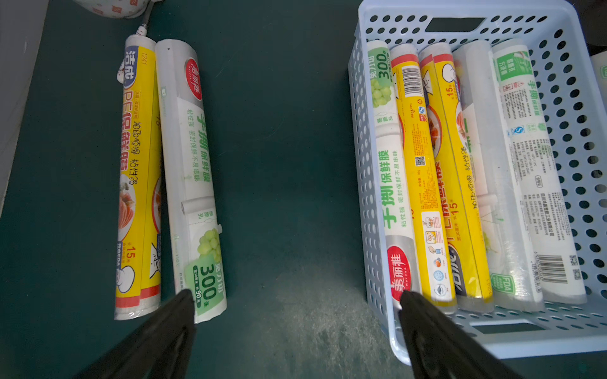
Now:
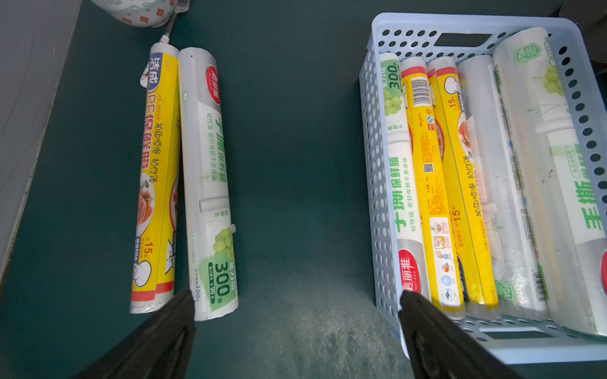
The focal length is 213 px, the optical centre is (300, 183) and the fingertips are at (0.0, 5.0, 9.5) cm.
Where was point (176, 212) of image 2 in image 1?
[159, 214]
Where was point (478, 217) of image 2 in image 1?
[475, 209]
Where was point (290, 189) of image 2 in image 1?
[278, 186]
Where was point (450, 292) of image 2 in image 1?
[442, 287]
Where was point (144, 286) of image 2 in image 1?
[128, 292]
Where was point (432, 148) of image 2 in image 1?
[424, 140]
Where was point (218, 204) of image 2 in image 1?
[202, 205]
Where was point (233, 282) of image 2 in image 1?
[220, 284]
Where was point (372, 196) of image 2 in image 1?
[362, 192]
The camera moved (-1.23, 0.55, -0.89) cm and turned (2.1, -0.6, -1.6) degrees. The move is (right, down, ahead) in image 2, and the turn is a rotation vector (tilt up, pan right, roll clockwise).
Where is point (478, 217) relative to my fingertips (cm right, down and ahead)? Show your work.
In image 1: (475, 209)
Lens distortion: small
With the camera's turn undone = (475, 209) rotated by (-2.1, 0.6, 1.6) degrees = (479, 222)
Disparity in y = 222 − 217 = 5 px, too small to triangulate
Depth by eye ≈ 24.5 cm
Right of the camera ≈ 20.6 cm
Down from the camera ≈ 3.7 cm
From the fingertips = (right, down, depth) − fingertips = (20.6, 3.7, 24.5) − (0.0, 5.0, 9.5) = (20.6, -1.3, 15.0) cm
Would the fingertips close on that exact spot? no
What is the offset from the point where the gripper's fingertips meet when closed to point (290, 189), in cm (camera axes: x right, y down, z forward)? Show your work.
In image 1: (278, 186)
Lens distortion: small
With the camera's turn undone = (278, 186) rotated by (-2.1, 0.6, 1.6) degrees = (280, 193)
Disparity in x = 280 − 290 = -10 px
Pixels from centre = 280 − 300 = -20 px
Depth = (focal length × move right − pixels from centre × move ahead) ÷ disparity = (213 × (-1.23) − (-20) × (-0.89)) ÷ (-10) = (-261.99 − 17.8) ÷ (-10) = -279.79 ÷ (-10) = 28.0 cm
Right of the camera = (x − centre x) × depth ÷ focal length = (290 − 300) × 28.0 ÷ 213 = -1.3 cm
Down from the camera = (y − centre y) × depth ÷ focal length = (189 − 183) × 28.0 ÷ 213 = 0.8 cm
From the fingertips = (right, down, depth) − fingertips = (-1.3, 0.8, 28.0) − (0.0, 5.0, 9.5) = (-1.3, -4.2, 18.5) cm
Would the fingertips close on that exact spot? no
